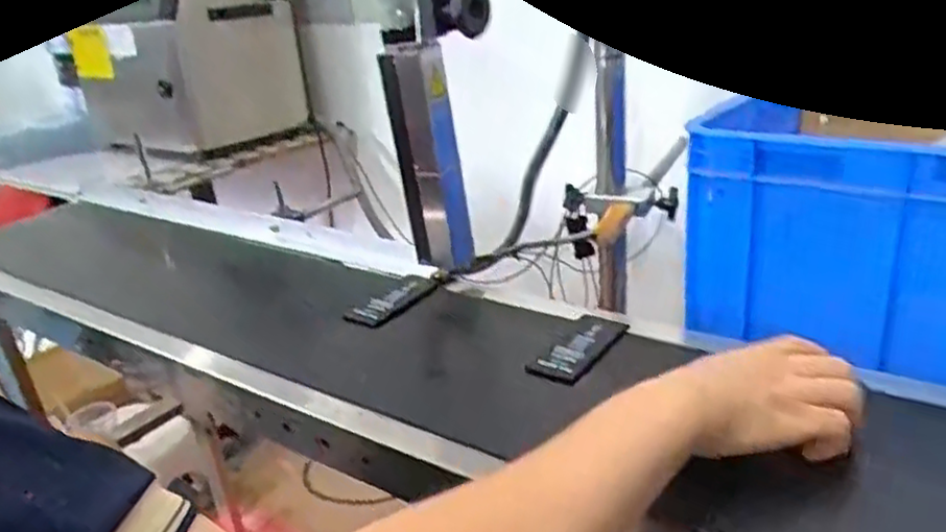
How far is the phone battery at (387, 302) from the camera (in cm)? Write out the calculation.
Edge pixels: (354, 323), (436, 280)
Real size: about 9.0 cm
Size in the image = sqrt((436 - 354)^2 + (323 - 280)^2) = 93 px
Focal length: about 750 px
Distance from the camera = focal length * real size / size in the image = 750 * 9.0 / 93 = 72.6 cm
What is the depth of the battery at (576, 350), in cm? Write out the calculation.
Edge pixels: (525, 369), (627, 326)
Real size: about 9.1 cm
Size in the image = sqrt((627 - 525)^2 + (369 - 326)^2) = 111 px
Distance from the camera = focal length * real size / size in the image = 750 * 9.1 / 111 = 61.5 cm
